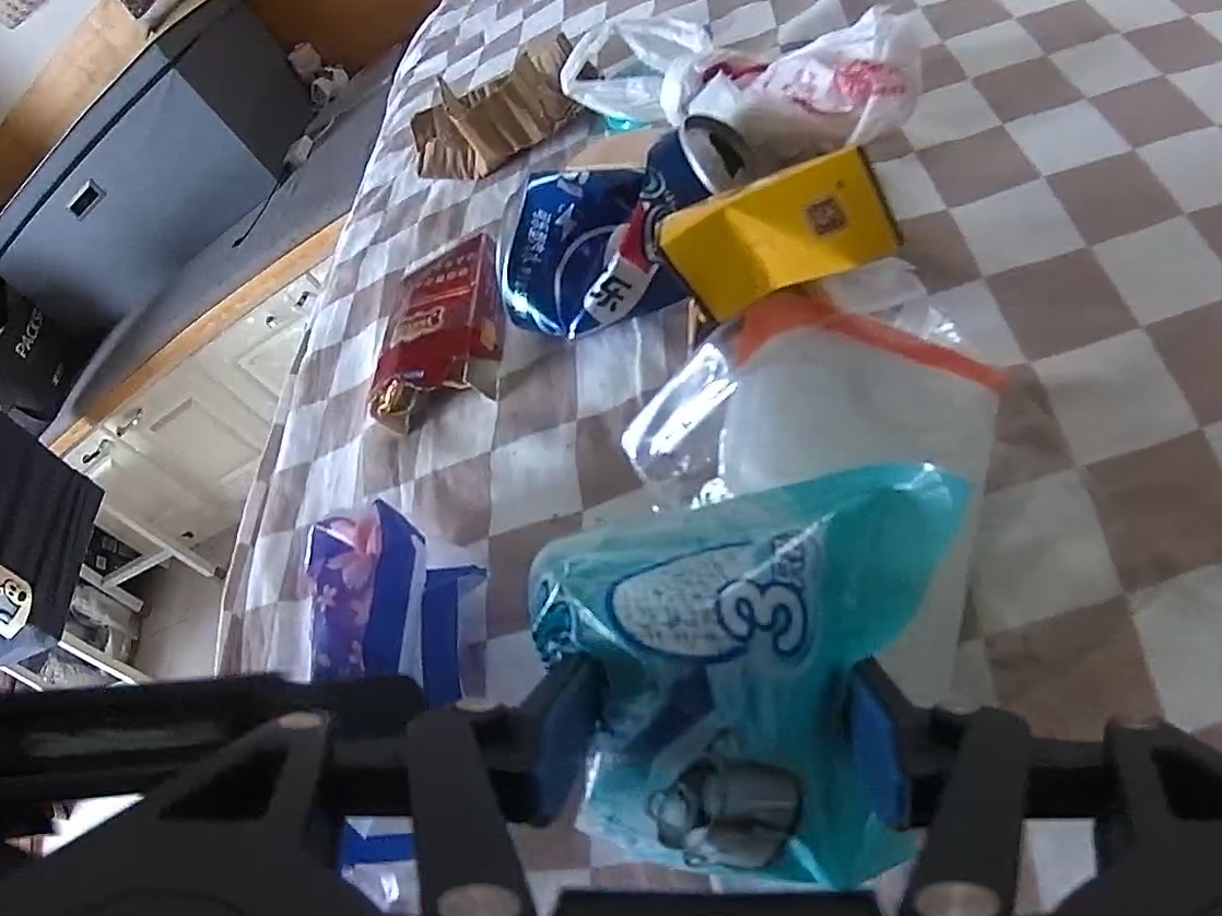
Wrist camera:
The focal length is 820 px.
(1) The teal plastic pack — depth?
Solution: 12.7 cm
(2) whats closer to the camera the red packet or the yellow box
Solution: the yellow box
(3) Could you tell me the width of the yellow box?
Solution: 2.6 cm
